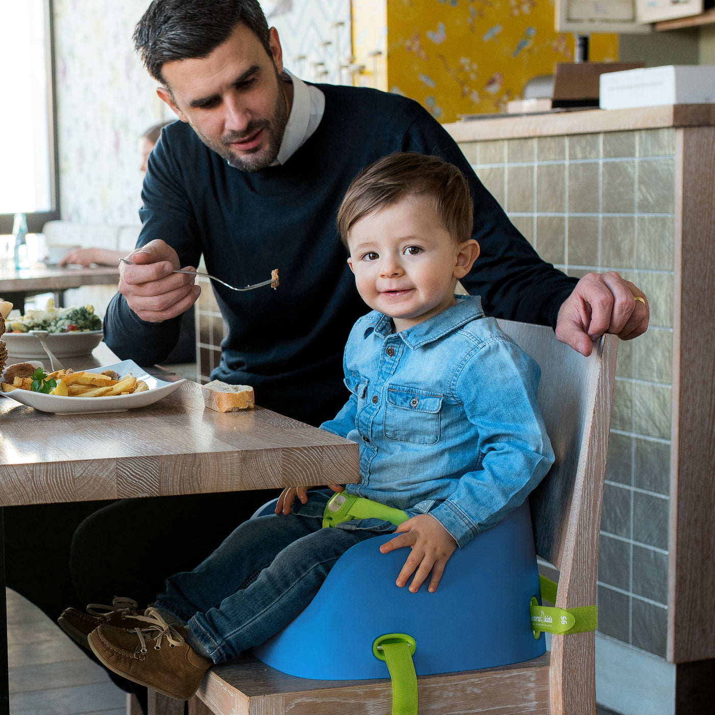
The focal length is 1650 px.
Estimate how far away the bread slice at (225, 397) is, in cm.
185.2
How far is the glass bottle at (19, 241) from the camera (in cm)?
596.8
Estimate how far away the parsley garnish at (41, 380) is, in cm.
185.2
